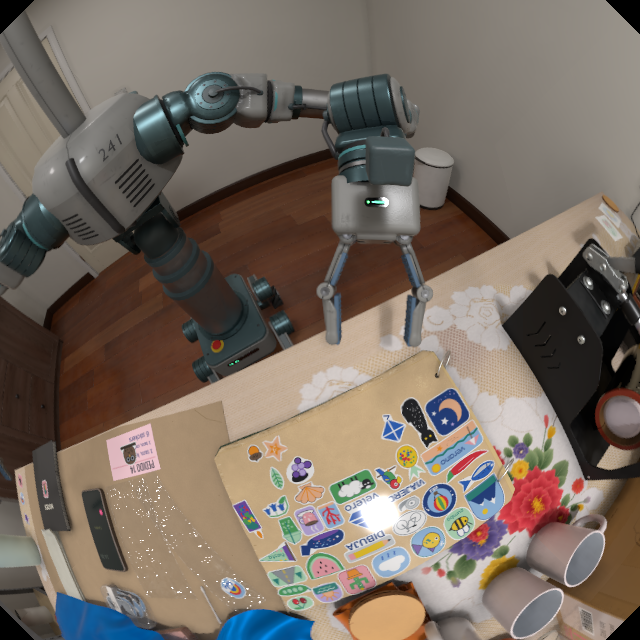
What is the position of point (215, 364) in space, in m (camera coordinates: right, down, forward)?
(-0.333, 0.142, 0.769)

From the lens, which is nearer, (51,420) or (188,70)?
(188,70)

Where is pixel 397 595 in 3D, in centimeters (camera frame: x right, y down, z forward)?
(8.7, 31.1, 16.1)

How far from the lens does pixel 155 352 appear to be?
128.7cm

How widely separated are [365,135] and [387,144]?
0.335 ft

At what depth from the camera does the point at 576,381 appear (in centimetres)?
20.5

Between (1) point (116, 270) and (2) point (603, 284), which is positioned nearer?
(2) point (603, 284)

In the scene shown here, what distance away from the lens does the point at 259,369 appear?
352mm

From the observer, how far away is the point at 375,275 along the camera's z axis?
1.327 meters

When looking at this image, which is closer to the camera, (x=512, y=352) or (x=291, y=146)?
(x=512, y=352)

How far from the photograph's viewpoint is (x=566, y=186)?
692mm

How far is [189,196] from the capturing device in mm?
1747

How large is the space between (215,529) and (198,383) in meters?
1.033

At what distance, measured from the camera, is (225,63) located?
101.2cm

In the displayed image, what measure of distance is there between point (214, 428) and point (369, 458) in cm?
21.0

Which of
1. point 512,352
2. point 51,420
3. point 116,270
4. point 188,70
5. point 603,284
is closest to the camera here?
point 603,284

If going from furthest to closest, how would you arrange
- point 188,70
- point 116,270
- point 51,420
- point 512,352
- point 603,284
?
1. point 116,270
2. point 51,420
3. point 188,70
4. point 512,352
5. point 603,284

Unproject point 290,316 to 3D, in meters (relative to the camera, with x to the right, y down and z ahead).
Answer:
(-0.146, -0.017, 1.276)

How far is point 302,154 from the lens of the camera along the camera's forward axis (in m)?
1.882

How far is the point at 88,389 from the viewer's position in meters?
1.228

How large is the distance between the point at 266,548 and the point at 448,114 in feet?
6.531

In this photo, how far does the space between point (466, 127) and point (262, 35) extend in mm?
1453

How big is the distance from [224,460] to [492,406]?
36.3 cm
